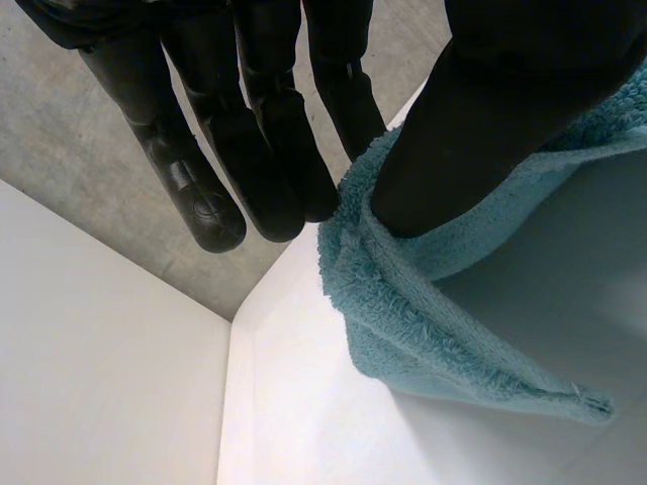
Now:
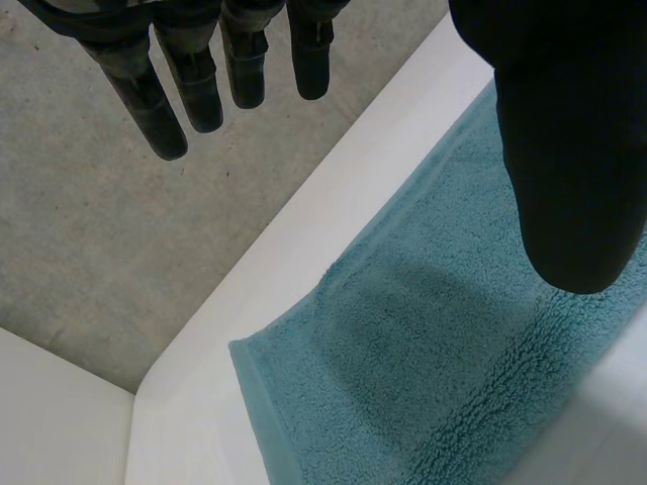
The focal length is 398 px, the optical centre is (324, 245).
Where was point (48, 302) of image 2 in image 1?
[159, 238]
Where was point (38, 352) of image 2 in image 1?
[154, 280]
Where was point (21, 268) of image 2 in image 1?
[138, 207]
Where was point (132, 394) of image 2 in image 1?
[229, 322]
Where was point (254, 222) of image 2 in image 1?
[338, 166]
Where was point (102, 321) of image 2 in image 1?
[203, 257]
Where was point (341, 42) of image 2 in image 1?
out of view
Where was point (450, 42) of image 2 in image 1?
out of view
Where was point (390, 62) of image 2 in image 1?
out of view
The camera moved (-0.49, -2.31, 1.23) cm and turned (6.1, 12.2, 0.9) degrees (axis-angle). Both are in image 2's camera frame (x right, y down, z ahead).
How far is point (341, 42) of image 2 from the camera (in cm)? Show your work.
In image 1: out of view, so can't triangulate
Depth by eye ≈ 62.5 cm
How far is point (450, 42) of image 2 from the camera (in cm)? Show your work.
In image 1: out of view, so can't triangulate
Depth by eye ≈ 58.1 cm
